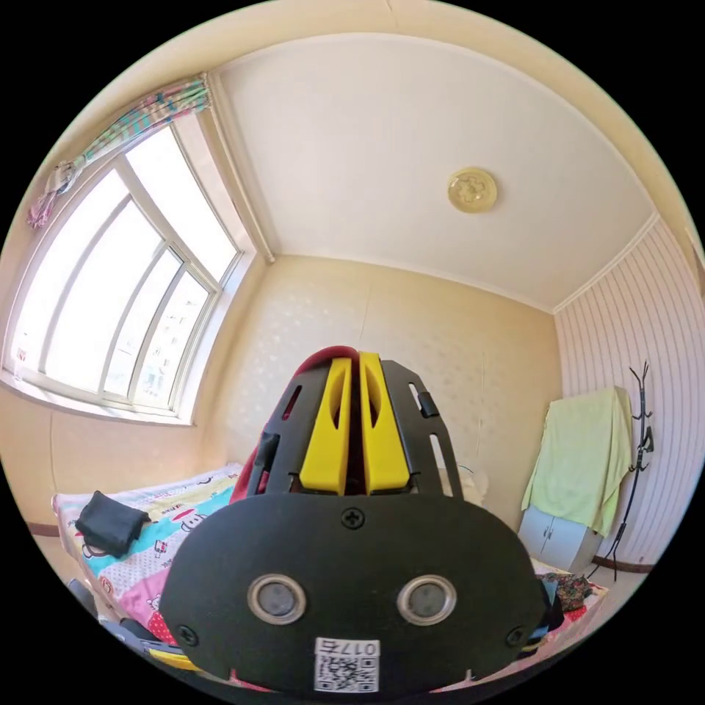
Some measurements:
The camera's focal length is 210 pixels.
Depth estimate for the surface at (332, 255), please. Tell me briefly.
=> About 2.72 m.
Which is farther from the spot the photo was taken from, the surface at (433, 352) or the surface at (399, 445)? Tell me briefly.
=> The surface at (433, 352) is farther.
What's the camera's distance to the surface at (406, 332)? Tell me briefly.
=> I'd estimate 2.28 m.
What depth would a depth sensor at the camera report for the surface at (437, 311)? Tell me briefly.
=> Roughly 2.34 m.
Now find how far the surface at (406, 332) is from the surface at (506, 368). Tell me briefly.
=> Close to 1.29 m.
